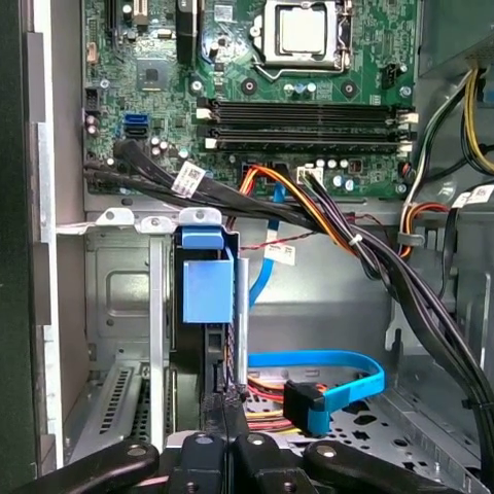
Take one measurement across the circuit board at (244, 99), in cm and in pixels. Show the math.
True span ~ 23.1 cm
Edge pixels: (98, 99), (411, 99)
Apparent span = 411 - 98 = 313 px
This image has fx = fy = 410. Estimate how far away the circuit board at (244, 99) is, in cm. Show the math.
Distance from the camera = focal length * true span / apparent span = 410 * 23.1 / 313 = 30.3 cm
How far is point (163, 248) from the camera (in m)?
0.171
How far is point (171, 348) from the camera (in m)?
0.176
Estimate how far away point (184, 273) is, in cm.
16.6
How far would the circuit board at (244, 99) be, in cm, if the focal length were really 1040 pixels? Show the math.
Distance from the camera = focal length * true span / apparent span = 1040 * 23.1 / 313 = 76.8 cm
